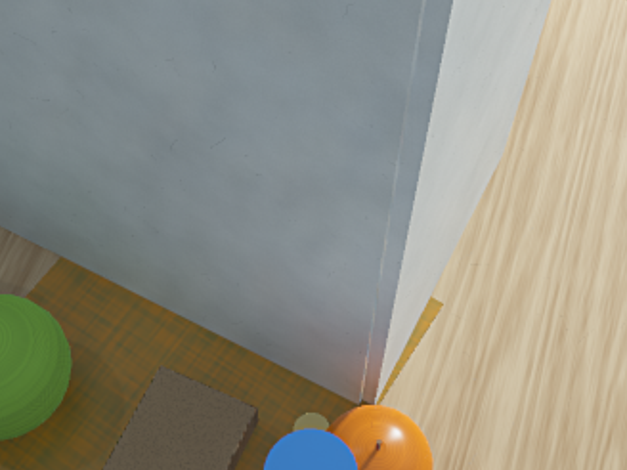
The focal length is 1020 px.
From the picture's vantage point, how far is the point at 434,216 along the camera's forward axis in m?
0.464

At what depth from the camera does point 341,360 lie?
537 mm

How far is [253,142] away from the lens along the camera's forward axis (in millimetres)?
398

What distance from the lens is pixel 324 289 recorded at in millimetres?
477

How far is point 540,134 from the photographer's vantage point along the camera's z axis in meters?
0.674

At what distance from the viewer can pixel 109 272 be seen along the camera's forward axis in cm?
60.2

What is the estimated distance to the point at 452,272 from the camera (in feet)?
2.043
